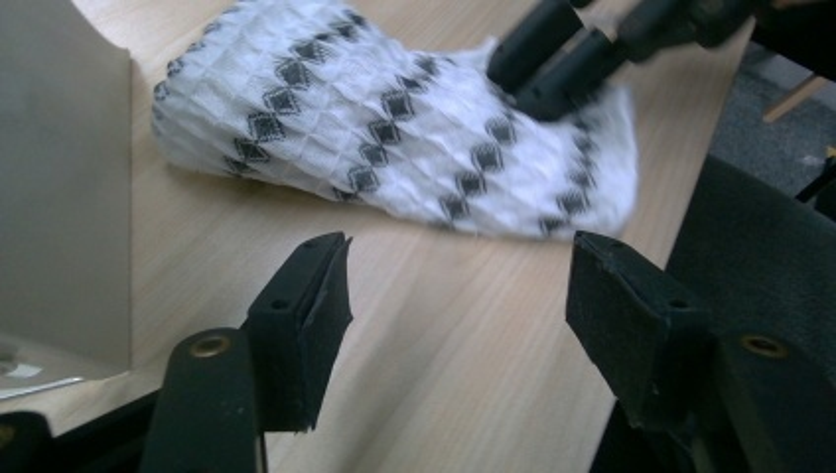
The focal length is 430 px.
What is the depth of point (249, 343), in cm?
6.6
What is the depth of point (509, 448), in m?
0.14
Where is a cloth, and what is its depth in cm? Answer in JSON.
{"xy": [300, 103], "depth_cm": 14.4}
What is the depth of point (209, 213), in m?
0.16
